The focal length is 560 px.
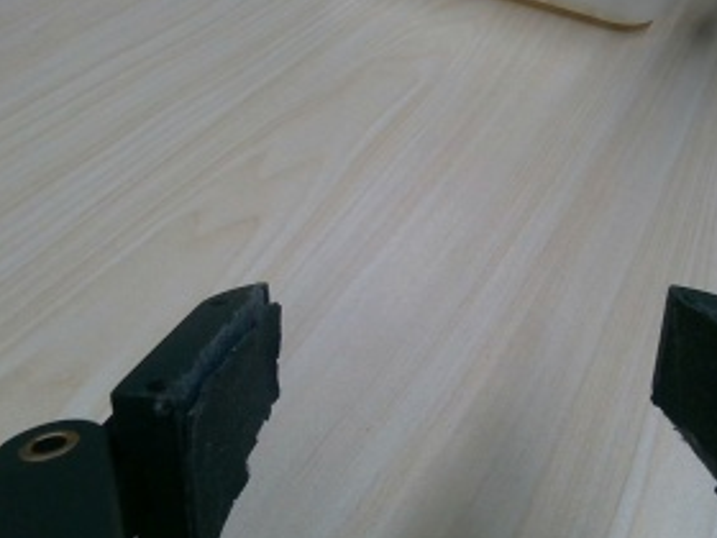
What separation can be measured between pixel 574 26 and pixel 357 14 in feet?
0.399

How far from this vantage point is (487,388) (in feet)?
0.549

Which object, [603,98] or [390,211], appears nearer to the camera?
[390,211]

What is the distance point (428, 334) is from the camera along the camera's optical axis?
0.593 ft

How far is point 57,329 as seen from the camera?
0.625 feet

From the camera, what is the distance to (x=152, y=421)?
0.068 meters

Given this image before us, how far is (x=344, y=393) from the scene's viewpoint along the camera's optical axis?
0.169m

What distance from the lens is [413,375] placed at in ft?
0.563

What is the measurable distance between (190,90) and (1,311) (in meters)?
0.131

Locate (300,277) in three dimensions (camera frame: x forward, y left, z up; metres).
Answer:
(0.199, 0.020, -0.003)

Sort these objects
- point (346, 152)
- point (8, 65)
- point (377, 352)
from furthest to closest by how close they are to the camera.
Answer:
point (8, 65) > point (346, 152) > point (377, 352)

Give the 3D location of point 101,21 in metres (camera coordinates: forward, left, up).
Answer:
(0.317, 0.137, 0.132)

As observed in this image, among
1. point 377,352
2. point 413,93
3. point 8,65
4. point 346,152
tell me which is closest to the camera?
point 377,352

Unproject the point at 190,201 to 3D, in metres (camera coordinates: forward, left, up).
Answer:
(0.226, 0.065, 0.026)

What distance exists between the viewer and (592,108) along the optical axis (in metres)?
0.254

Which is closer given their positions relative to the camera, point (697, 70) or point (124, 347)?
point (124, 347)

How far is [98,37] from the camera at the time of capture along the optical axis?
306 millimetres

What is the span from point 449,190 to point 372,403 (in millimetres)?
97

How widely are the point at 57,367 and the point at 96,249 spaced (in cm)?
4.8

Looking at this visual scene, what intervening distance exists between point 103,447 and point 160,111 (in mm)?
225

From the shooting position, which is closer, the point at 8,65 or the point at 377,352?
the point at 377,352

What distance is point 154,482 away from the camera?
0.228 ft

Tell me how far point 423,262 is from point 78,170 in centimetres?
14.8
